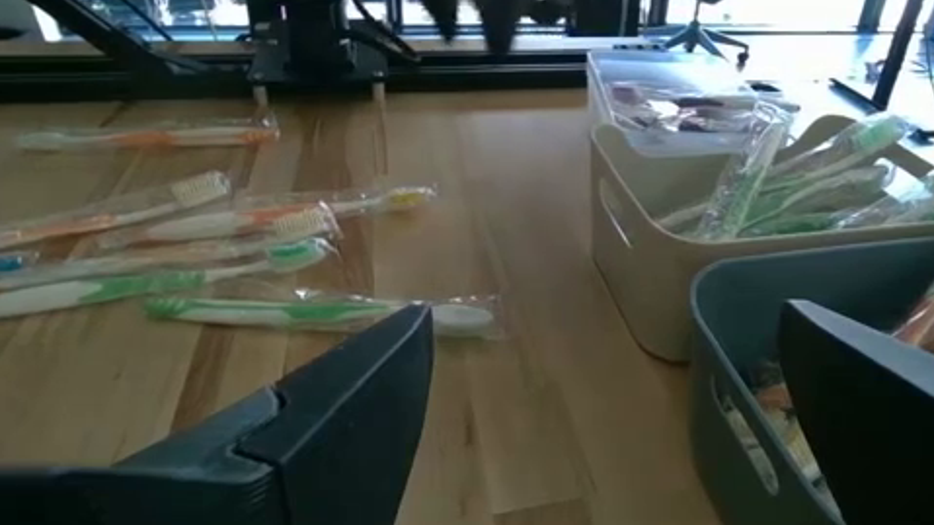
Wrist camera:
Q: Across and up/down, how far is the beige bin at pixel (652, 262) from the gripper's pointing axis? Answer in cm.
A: right by 3.3 centimetres; down by 7.0 centimetres
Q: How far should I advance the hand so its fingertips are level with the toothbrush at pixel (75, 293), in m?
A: 0.203 metres
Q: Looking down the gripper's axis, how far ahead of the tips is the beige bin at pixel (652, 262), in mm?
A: 179 millimetres
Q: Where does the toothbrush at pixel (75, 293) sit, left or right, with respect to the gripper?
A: left
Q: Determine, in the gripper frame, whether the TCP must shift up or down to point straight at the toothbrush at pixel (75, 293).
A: down
